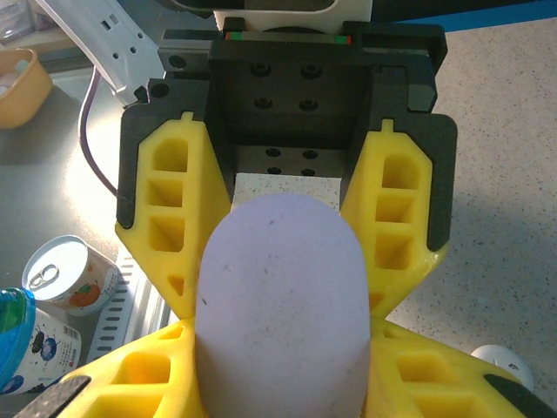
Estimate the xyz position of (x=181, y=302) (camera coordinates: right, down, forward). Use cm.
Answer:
(-2.8, 2.6, 9.7)

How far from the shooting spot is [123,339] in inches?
14.87

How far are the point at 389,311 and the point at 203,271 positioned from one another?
2.13 inches

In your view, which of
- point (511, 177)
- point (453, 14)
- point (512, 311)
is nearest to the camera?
point (512, 311)

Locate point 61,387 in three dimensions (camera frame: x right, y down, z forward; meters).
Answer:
(-0.040, 0.032, 0.061)

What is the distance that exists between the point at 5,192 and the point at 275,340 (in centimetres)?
64.3

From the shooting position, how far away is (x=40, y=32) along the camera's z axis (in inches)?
29.03

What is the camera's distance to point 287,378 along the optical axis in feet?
0.238

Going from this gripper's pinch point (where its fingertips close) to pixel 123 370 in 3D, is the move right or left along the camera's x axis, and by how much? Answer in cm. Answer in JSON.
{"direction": "left", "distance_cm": 3.4}

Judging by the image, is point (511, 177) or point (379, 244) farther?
point (511, 177)

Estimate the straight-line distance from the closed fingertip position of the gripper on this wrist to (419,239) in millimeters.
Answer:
47

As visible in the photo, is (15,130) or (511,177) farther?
(15,130)

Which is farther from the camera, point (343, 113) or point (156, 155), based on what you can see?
point (343, 113)

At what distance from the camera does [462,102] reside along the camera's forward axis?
48.2 centimetres

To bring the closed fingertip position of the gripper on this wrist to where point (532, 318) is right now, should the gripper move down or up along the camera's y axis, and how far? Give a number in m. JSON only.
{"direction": "down", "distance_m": 0.067}

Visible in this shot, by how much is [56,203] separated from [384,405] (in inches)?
22.64

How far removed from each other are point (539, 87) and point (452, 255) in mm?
302

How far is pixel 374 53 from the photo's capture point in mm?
107

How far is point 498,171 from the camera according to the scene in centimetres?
41.2

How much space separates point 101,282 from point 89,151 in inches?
5.86

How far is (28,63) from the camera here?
0.643 metres

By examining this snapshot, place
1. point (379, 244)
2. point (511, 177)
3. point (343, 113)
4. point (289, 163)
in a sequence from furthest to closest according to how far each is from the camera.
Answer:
1. point (511, 177)
2. point (289, 163)
3. point (343, 113)
4. point (379, 244)

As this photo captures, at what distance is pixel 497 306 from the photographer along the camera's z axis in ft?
1.094

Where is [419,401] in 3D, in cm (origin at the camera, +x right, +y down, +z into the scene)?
(2.4, 3.3, 5.9)

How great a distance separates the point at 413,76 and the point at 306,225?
61 millimetres

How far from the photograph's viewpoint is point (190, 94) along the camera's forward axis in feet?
0.349

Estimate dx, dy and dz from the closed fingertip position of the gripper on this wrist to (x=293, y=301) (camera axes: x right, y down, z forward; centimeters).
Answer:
(0.2, -1.5, -1.7)
